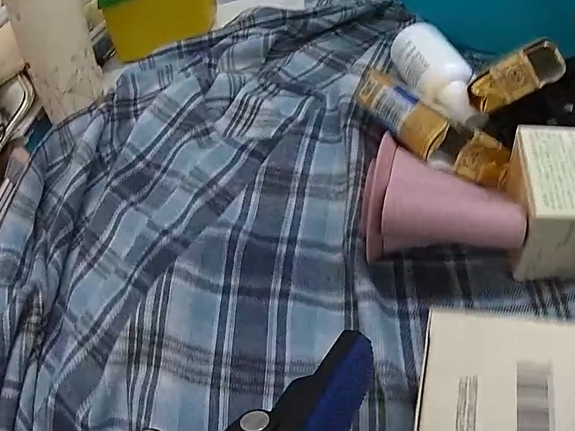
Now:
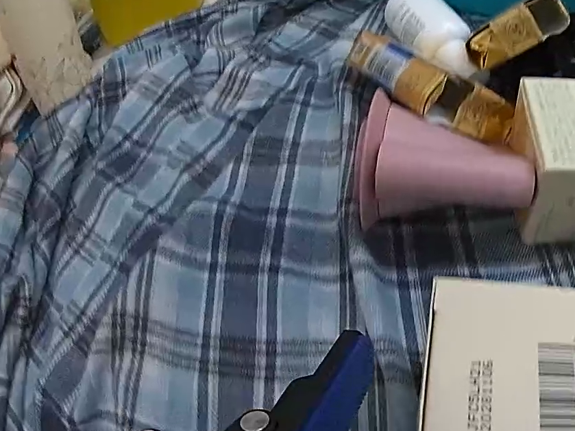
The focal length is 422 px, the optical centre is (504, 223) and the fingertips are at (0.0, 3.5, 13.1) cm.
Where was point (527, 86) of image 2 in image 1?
[522, 135]
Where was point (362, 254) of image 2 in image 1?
[367, 285]
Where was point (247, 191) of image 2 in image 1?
[258, 219]
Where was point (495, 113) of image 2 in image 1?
[493, 158]
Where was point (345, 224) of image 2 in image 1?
[351, 256]
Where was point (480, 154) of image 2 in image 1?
[478, 198]
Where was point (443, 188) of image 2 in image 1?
[443, 229]
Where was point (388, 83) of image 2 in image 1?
[394, 126]
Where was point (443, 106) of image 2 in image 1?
[444, 151]
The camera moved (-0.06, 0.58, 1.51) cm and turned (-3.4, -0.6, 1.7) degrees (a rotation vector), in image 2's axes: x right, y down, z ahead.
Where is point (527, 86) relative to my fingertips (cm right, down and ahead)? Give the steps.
In image 1: (522, 135)
Lens distortion: too large to triangulate
Depth by eye ~ 16.3 cm
Right of the camera ~ 0.9 cm
Down from the camera ~ -5.5 cm
From the fingertips = (right, down, depth) - fingertips = (0.9, -5.5, 16.3) - (0.0, 3.5, 13.1) = (0.9, -9.0, 3.2) cm
Would closing now pinch that exact spot? no
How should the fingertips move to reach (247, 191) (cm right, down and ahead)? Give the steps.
In image 1: (258, 219)
Lens distortion: too large to triangulate
Depth by eye ~ 16.9 cm
Right of the camera ~ -11.9 cm
Down from the camera ~ -1.5 cm
From the fingertips = (right, down, depth) - fingertips = (-11.9, -1.5, 16.9) - (0.0, 3.5, 13.1) = (-11.9, -5.0, 3.8) cm
Would closing now pinch that exact spot? no
